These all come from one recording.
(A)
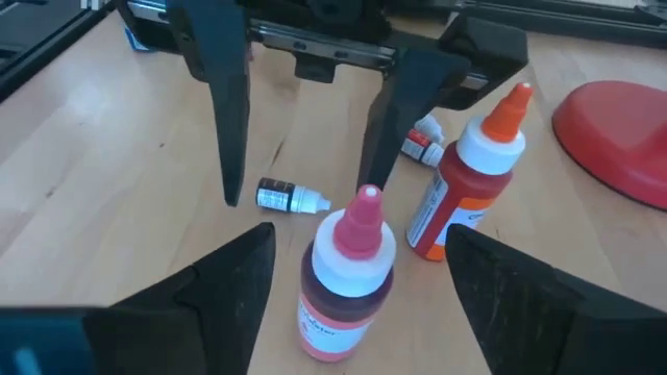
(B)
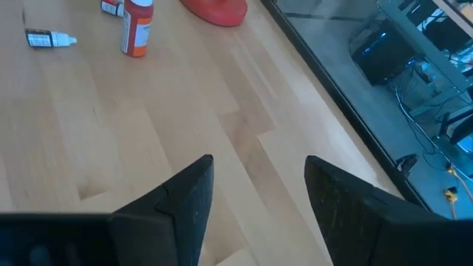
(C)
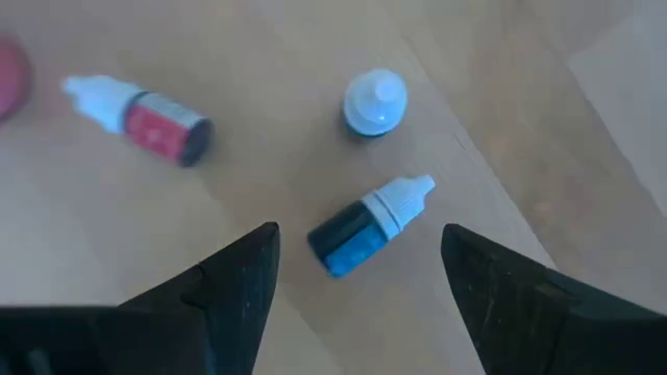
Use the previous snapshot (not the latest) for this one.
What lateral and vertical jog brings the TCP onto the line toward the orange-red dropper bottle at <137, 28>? 5.4 in left; 2.9 in up
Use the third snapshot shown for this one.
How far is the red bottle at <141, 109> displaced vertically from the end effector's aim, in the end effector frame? 1.6 in up
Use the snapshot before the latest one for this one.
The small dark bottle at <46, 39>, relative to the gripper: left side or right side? Left
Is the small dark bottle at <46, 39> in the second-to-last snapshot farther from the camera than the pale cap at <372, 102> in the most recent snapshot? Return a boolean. True
